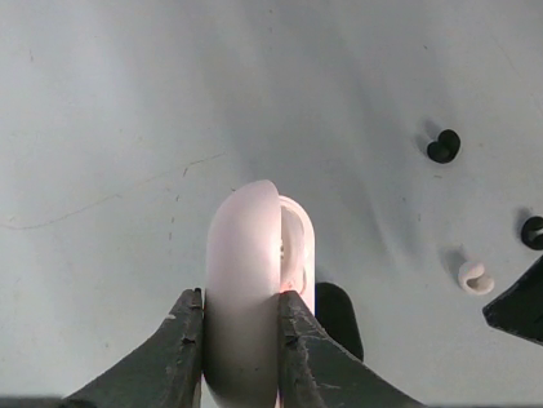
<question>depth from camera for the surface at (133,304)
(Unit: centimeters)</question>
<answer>34.9 centimeters.</answer>
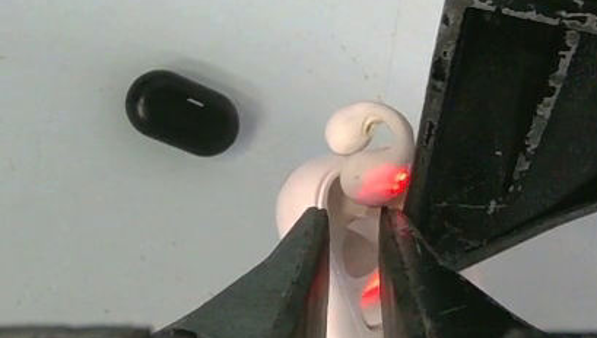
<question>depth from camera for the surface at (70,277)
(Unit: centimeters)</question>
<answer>36.4 centimeters.</answer>
